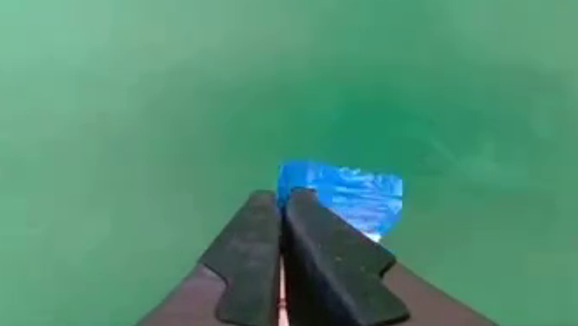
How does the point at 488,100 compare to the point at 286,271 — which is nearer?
the point at 286,271

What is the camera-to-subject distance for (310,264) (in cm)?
8.1

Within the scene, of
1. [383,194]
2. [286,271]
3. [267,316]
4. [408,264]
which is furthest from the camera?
[408,264]

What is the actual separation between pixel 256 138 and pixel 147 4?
0.044 m

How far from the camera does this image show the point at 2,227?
0.160 metres

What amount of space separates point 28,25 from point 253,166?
7.1cm

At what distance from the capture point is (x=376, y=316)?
0.064m

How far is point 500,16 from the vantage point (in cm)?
12.8

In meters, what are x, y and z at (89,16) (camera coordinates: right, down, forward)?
(-0.052, -0.038, 0.140)

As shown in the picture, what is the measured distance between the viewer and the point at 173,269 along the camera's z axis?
6.14 inches

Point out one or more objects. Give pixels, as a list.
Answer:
- slim white-and-blue candy packet (343, 192)

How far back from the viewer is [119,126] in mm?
147

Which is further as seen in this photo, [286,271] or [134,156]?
[134,156]

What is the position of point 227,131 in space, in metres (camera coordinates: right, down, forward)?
(-0.016, -0.008, 0.143)

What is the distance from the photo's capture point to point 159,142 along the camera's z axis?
0.147 metres

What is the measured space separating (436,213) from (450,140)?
0.018 m

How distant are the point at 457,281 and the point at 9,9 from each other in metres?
0.135

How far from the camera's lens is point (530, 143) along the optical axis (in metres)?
0.135
